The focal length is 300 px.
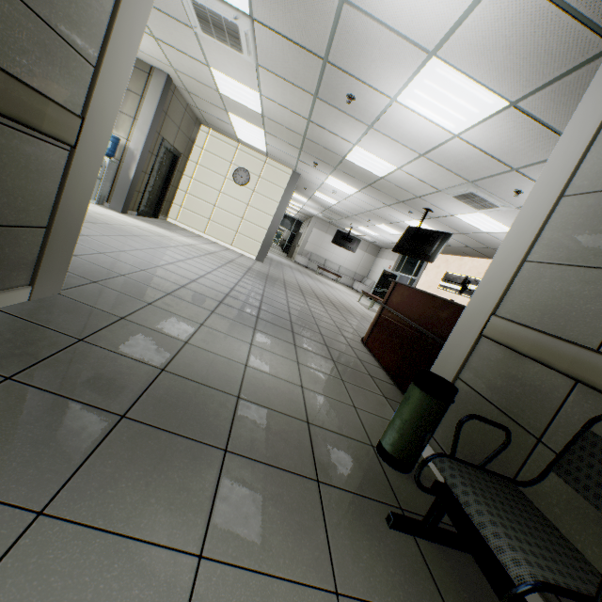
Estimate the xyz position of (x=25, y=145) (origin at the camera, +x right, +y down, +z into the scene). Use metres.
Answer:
(-1.38, -0.78, 1.51)

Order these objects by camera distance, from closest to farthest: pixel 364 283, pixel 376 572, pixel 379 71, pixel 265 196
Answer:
pixel 376 572
pixel 379 71
pixel 265 196
pixel 364 283

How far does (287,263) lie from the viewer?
15992 millimetres

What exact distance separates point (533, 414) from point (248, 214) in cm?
994

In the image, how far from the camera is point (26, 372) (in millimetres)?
1384

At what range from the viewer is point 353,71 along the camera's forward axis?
3.76m

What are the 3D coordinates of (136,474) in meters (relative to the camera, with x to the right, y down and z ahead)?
(-0.63, 0.66, 1.15)

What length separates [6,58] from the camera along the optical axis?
1.26 metres

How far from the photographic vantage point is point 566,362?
1.58 meters

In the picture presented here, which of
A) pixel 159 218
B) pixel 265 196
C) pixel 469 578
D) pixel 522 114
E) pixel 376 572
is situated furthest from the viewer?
pixel 265 196

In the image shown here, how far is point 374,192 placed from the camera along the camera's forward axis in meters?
8.40

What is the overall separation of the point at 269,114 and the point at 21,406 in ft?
22.1

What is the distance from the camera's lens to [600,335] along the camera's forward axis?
5.01 ft

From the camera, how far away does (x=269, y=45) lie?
158 inches

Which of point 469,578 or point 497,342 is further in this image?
point 497,342

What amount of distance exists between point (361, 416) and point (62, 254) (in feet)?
8.28

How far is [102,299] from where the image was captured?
2430 millimetres

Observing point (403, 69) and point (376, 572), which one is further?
point (403, 69)

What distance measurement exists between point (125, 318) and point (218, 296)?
175 cm

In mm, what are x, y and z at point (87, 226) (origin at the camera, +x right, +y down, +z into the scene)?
(-3224, -1127, 4535)

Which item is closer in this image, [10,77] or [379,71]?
[10,77]

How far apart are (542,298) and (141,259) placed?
4.36m

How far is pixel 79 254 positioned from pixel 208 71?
4579mm
